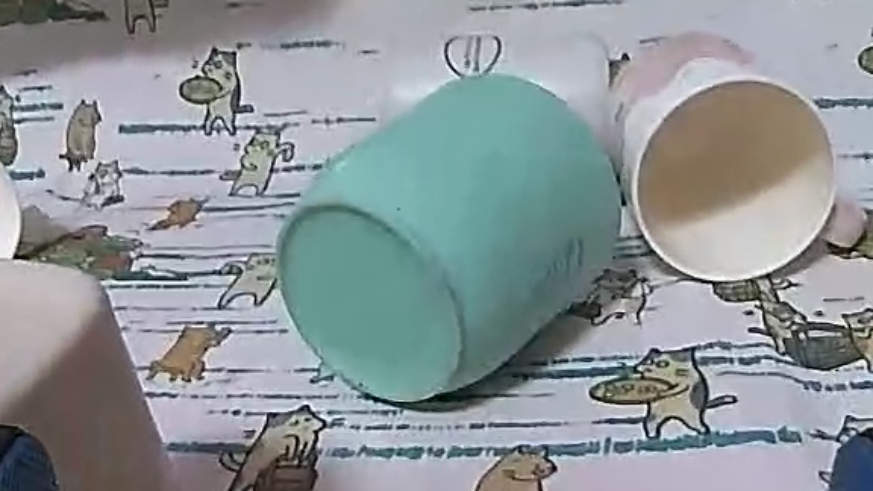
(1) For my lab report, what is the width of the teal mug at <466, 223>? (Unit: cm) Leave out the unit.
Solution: 8.0
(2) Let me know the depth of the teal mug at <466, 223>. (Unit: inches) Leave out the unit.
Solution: 10.4
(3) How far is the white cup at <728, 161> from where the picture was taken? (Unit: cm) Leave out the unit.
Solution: 36.7
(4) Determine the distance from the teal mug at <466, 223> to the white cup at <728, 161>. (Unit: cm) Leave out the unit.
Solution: 15.0
